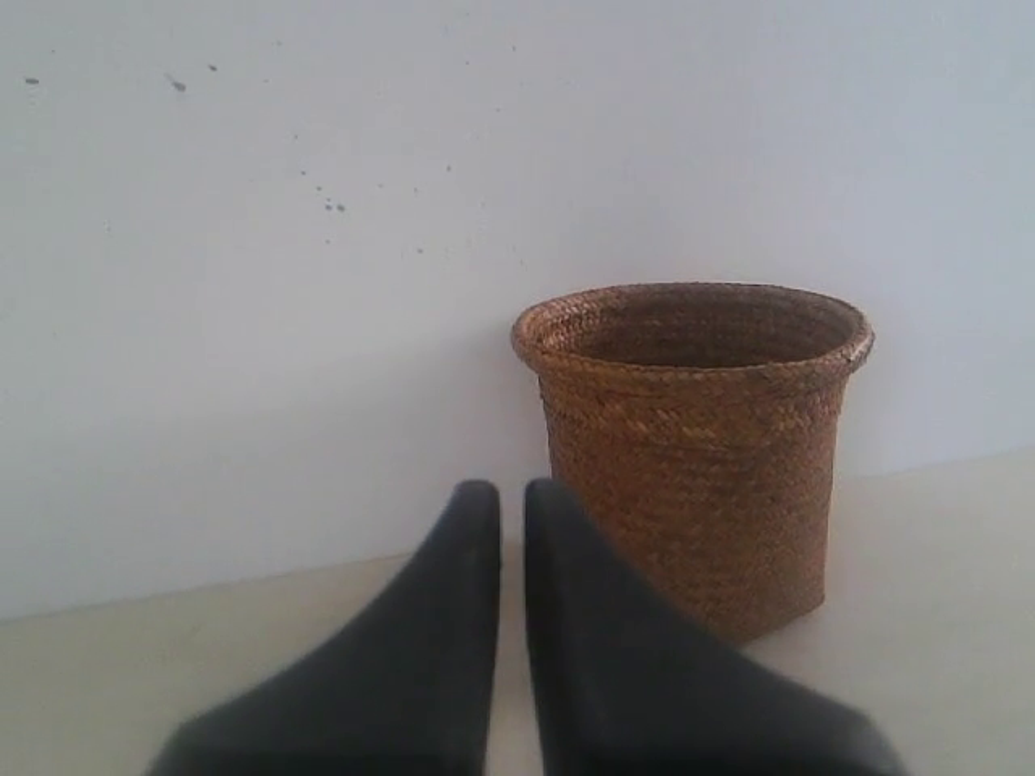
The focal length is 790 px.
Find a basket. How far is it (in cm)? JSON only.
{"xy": [691, 395], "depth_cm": 48.5}
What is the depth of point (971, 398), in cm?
83.3
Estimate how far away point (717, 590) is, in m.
0.55
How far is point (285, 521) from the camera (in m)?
0.69
